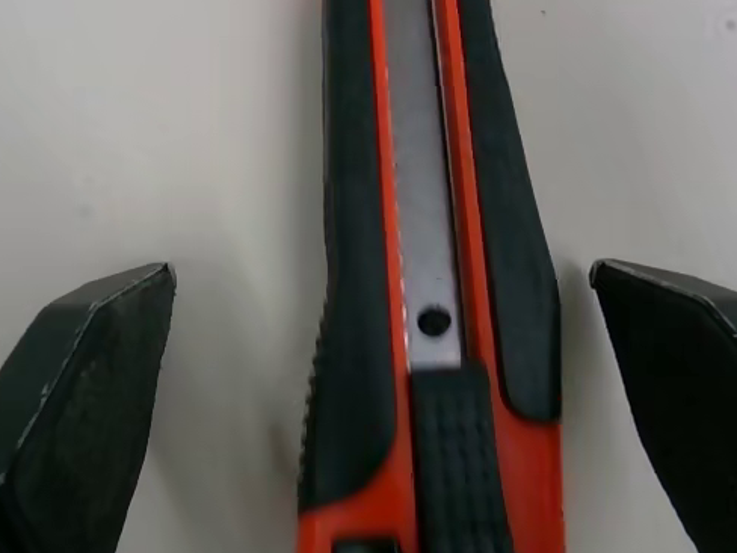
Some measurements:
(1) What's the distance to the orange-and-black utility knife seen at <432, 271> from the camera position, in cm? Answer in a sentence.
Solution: Along the camera's viewing axis, the orange-and-black utility knife seen at <432, 271> is 8.6 cm out.
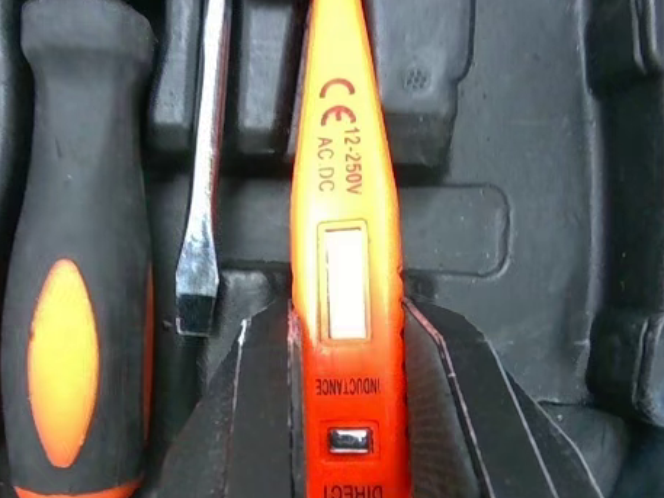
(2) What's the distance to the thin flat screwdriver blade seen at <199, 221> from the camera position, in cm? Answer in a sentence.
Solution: Along the camera's viewing axis, the thin flat screwdriver blade seen at <199, 221> is 10.0 cm out.
